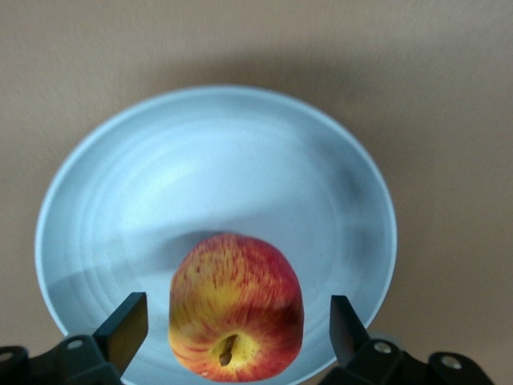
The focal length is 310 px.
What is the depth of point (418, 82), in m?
0.175
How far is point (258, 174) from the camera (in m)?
0.174
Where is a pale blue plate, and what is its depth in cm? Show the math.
Location: (195, 164)
Edge pixels: (36, 235), (396, 235)
Apparent size = 396 - 36 = 360 px
Actual size ≈ 19.1 cm
Depth = focal length × actual size / apparent size = 310 × 19.1 / 360 = 16.4 cm
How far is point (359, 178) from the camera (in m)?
0.172
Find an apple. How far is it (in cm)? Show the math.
Location: (237, 316)
Edge pixels: (170, 305), (303, 310)
Apparent size = √((303 - 170)² + (310 - 305)²) = 133 px
Actual size ≈ 6.4 cm
Depth = focal length × actual size / apparent size = 310 × 6.4 / 133 = 14.9 cm
